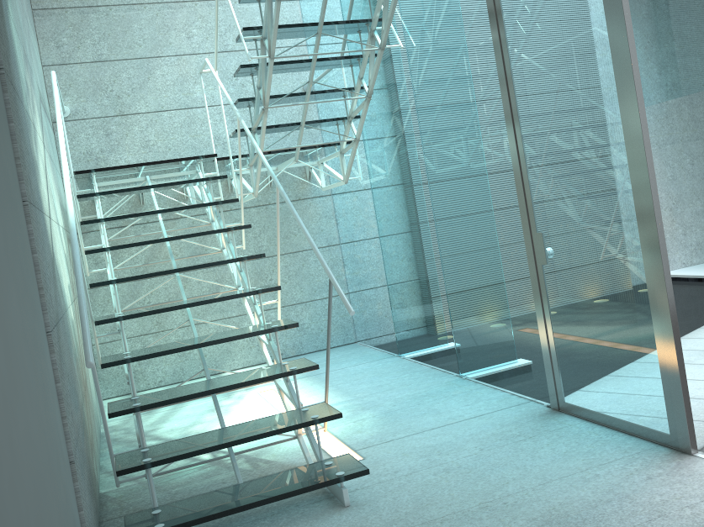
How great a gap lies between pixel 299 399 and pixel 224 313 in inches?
107

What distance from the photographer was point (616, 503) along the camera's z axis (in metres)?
2.30

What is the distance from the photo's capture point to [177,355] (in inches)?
221

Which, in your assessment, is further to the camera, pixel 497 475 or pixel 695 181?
pixel 695 181

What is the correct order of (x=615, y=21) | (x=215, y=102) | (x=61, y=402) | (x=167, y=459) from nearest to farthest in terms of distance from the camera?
(x=61, y=402), (x=615, y=21), (x=167, y=459), (x=215, y=102)

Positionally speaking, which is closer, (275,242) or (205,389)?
(205,389)

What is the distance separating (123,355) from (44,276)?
2.72 feet

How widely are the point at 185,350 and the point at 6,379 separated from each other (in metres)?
1.79

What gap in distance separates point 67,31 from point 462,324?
11.6 feet

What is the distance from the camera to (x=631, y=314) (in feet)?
8.97

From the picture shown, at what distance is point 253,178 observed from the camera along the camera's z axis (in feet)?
15.9

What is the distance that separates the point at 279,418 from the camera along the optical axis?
2.96 m

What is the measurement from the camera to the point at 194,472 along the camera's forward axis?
337 cm

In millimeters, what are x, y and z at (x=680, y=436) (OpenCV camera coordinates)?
(1151, 606, 2590)

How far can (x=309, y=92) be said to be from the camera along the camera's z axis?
4428mm

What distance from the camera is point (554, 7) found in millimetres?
2822

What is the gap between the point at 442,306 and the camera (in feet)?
14.2

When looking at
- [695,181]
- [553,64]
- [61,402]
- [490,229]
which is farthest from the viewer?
[695,181]

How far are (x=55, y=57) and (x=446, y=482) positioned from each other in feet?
13.9

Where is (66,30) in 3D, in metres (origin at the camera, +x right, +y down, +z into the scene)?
(-2.05, -1.67, 5.37)

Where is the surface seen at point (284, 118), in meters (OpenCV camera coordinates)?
(-0.53, -1.14, 5.87)

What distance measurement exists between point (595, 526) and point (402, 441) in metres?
1.22
